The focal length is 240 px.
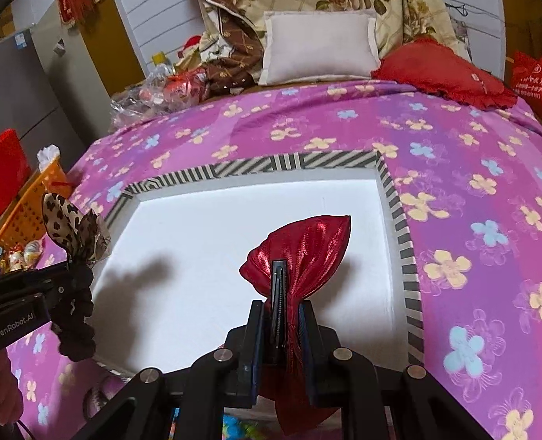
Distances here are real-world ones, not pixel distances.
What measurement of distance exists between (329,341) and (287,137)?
0.317 metres

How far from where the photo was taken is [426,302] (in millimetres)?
141

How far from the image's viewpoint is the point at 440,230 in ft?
0.584

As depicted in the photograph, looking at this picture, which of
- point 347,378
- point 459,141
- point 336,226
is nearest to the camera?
point 347,378

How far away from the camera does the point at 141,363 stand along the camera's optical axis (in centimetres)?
15.3

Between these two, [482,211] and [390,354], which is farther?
[482,211]

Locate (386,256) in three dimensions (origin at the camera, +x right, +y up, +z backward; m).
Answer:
(0.091, -0.027, -0.173)

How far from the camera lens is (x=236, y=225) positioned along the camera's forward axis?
0.775 feet

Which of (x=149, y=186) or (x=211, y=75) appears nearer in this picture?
(x=149, y=186)

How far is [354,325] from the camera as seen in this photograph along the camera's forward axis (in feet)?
0.471

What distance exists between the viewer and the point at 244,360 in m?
0.068

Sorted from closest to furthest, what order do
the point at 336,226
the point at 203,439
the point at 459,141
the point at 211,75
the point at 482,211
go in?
the point at 203,439, the point at 336,226, the point at 482,211, the point at 459,141, the point at 211,75

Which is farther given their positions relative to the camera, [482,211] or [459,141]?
[459,141]

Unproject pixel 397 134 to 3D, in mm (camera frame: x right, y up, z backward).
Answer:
(180, 128, -300)

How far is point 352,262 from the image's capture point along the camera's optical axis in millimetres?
177

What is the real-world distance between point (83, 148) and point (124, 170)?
1130mm

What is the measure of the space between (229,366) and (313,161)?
8.22 inches

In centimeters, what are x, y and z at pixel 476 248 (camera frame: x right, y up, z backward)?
(18.1, -1.9, -15.5)

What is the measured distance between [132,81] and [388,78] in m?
1.236

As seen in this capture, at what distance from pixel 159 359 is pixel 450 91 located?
0.679 metres

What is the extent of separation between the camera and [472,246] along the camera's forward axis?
0.157 metres

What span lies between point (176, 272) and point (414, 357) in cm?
20.4

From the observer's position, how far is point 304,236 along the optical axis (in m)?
0.124
